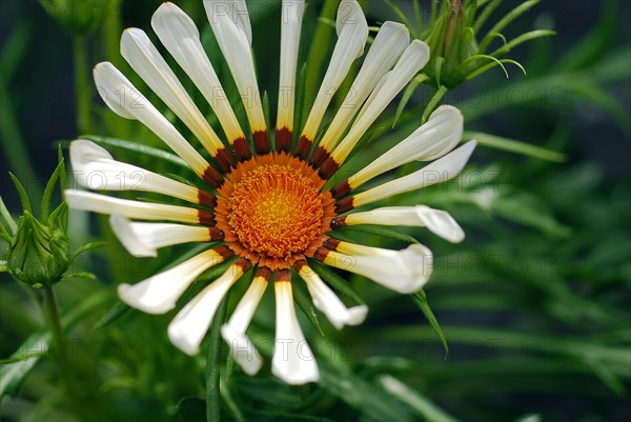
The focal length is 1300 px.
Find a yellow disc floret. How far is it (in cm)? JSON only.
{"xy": [273, 211], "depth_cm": 29.8}
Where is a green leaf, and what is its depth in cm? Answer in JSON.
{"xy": [514, 146], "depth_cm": 33.2}
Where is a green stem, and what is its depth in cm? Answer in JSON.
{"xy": [62, 350], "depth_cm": 30.6}
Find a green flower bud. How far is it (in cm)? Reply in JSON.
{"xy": [38, 253], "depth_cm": 27.0}
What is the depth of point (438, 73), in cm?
28.0
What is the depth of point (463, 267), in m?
0.412
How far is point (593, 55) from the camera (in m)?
0.419
